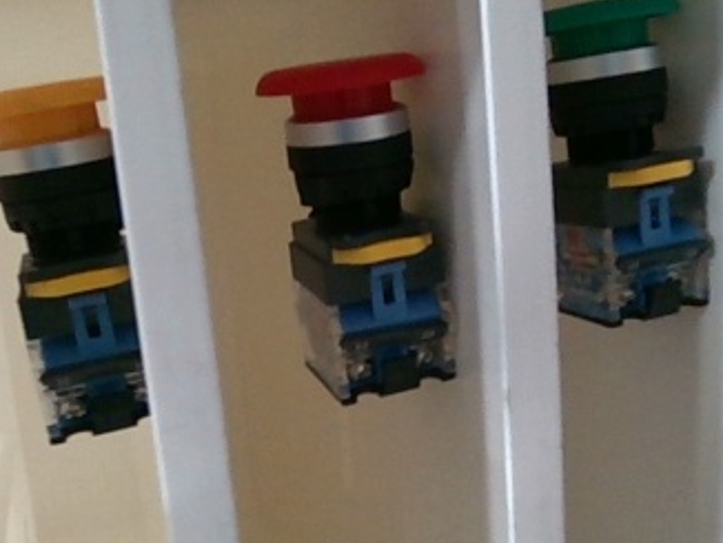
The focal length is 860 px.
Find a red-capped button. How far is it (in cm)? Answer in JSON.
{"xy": [329, 91], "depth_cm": 18.9}
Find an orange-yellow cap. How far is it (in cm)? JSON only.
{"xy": [47, 114], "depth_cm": 18.1}
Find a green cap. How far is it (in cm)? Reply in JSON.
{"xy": [588, 27], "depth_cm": 20.3}
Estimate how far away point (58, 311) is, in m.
0.183
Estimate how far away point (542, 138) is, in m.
0.159
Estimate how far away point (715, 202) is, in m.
0.204
